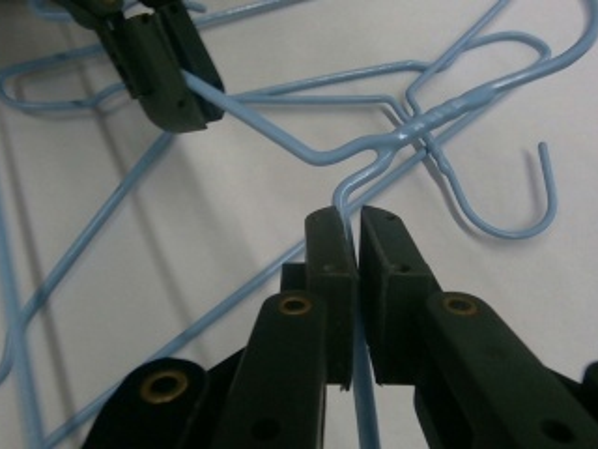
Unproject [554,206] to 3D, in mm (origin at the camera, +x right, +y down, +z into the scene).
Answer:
(128, -9, 199)

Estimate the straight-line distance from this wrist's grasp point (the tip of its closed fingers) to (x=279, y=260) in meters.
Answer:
0.08

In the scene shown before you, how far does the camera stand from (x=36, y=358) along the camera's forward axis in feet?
0.57

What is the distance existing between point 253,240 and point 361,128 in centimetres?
8.7

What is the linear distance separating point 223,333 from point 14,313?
9.3 centimetres

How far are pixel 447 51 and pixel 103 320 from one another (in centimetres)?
23.5

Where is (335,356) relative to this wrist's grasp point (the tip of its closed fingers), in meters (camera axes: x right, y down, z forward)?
(-0.006, 0.018, -0.038)

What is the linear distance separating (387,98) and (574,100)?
0.11 meters

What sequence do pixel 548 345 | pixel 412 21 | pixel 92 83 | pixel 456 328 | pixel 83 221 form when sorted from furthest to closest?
pixel 412 21
pixel 92 83
pixel 83 221
pixel 548 345
pixel 456 328

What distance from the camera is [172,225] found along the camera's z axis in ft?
0.65

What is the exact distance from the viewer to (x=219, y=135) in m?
0.22

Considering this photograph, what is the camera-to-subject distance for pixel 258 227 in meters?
0.20

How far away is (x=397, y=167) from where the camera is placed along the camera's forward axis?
8.30 inches

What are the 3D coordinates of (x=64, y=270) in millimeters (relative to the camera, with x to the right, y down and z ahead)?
(-107, 21, 189)

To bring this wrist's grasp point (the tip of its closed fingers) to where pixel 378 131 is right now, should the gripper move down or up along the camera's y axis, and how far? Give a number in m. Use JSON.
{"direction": "up", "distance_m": 0.057}

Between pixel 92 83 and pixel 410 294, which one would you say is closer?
pixel 410 294

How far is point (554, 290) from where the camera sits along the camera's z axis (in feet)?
0.61

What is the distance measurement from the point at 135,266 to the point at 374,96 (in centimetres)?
15.4

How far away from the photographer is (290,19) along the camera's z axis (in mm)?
254

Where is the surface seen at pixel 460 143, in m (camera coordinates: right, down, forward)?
(0.088, -0.044, 0.218)

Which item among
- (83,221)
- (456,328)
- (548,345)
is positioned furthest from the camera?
(83,221)

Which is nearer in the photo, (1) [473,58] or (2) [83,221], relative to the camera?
(2) [83,221]

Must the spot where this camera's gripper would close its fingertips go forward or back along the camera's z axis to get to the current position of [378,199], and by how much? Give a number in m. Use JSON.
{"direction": "forward", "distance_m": 0.093}

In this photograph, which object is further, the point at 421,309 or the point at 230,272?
the point at 230,272

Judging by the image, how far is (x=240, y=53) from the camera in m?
0.24

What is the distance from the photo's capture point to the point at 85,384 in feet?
0.56

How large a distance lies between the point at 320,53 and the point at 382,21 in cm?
4.8
